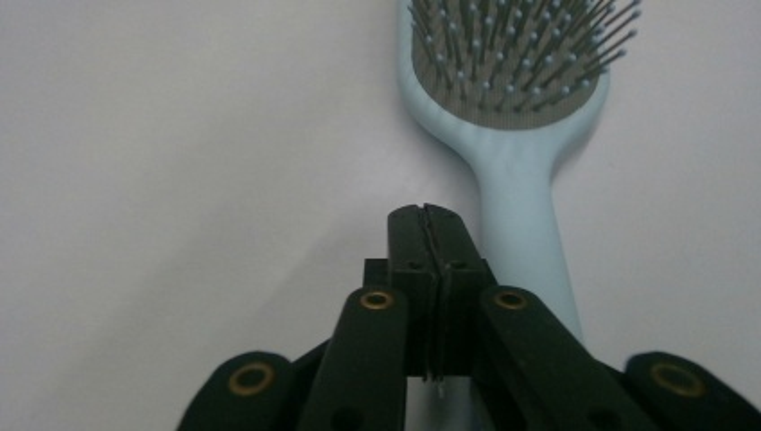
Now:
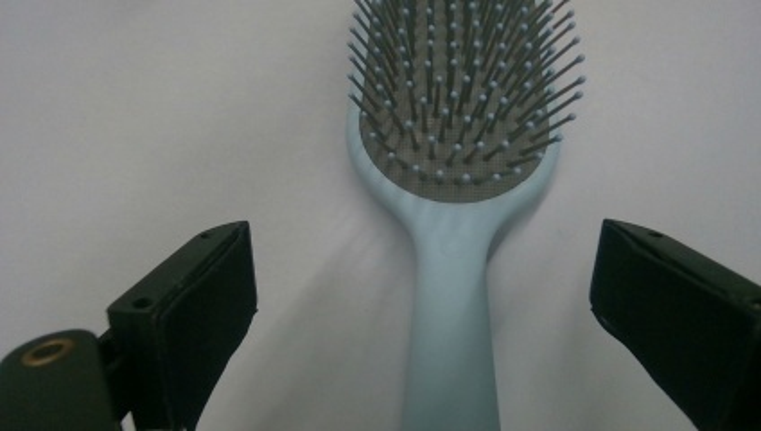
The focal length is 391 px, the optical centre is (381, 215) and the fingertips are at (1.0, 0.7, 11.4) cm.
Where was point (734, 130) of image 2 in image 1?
out of view
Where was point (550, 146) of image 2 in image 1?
[602, 75]
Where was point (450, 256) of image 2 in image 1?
[517, 177]
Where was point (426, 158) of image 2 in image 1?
[484, 87]
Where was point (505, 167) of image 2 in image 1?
[562, 94]
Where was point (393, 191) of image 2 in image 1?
[453, 122]
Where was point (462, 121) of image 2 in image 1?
[526, 40]
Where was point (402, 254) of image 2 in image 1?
[459, 191]
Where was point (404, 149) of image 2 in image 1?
[462, 80]
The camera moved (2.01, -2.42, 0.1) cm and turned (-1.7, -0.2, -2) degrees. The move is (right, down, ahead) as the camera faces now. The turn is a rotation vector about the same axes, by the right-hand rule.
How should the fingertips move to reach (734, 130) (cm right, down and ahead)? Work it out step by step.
Same point in image 1: out of view, so can't triangulate
Depth ≈ 14.2 cm
Right of the camera ≈ 13.0 cm
Down from the camera ≈ -3.1 cm
Offset = (right, down, depth) − fingertips = (13.0, -3.1, 14.2) − (1.0, 0.7, 11.4) = (12.0, -3.8, 2.8) cm
If I closed now, would that point be between the fingertips? no
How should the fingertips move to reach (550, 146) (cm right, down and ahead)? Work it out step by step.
Same point in image 1: (602, 75)
Lens distortion: small
Without the rotation = (602, 75) rotated by (1.7, 0.2, 2) degrees = (611, 69)
Disparity in y = 69 − 146 = -77 px
Pixels from centre = 69 − 215 = -146 px
Depth = (focal length × move down − pixels from centre × move ahead) / disparity = (391 × (-2.42) − (-146) × 0.1) / (-77) = (-946.22 − (-14.6)) / (-77) = -931.62 / (-77) = 12.1 cm
Right of the camera = (x − centre x) × depth / focal length = (550 − 381) × 12.1 / 391 = 5.2 cm
Down from the camera = (y − centre y) × depth / focal length = (146 − 215) × 12.1 / 391 = -2.1 cm
Offset = (right, down, depth) − fingertips = (5.2, -2.1, 12.1) − (1.0, 0.7, 11.4) = (4.2, -2.8, 0.7) cm
If I closed now, would that point be between the fingertips? no
